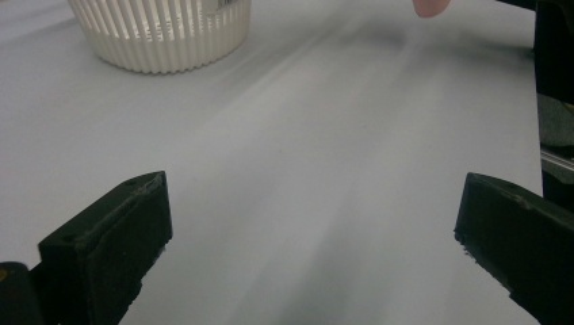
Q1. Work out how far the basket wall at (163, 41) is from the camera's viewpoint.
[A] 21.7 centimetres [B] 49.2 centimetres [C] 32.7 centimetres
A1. A

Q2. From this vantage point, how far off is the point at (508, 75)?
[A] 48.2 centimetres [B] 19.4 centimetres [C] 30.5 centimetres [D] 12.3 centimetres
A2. C

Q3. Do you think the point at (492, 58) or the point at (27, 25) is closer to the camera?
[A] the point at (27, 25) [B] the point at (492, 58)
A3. A

